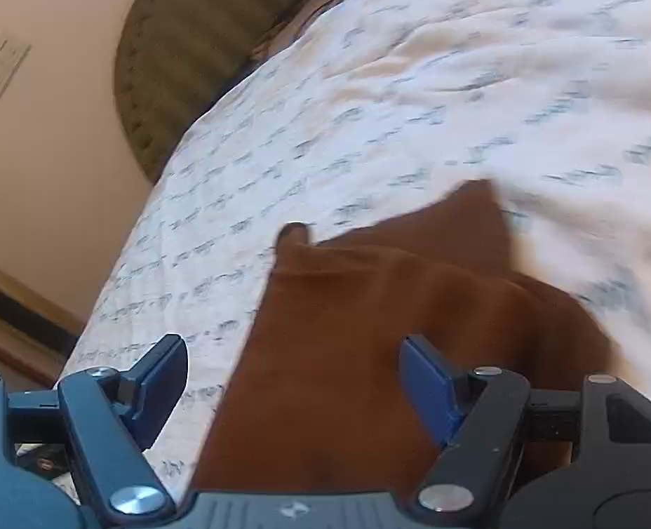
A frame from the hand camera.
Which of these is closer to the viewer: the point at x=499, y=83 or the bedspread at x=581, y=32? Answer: bedspread at x=581, y=32
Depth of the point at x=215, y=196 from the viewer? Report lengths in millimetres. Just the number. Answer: 645
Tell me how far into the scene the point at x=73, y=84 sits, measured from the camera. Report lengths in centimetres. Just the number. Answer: 122.0
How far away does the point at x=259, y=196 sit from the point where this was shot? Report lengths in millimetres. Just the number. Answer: 535
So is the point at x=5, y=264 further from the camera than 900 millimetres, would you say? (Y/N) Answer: Y
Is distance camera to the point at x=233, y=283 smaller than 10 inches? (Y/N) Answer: N
